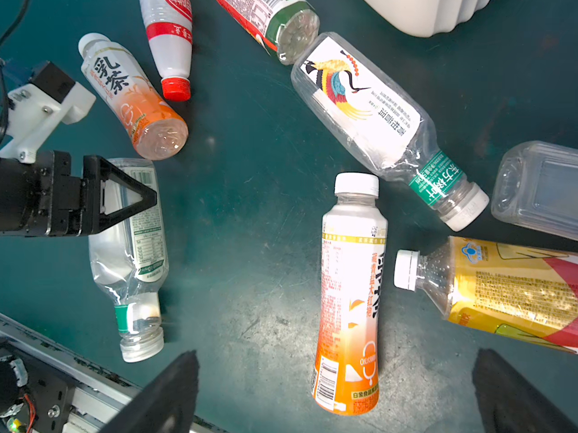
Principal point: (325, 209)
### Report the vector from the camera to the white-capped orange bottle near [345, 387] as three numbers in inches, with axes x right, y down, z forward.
[0.4, 5.7, 9.5]

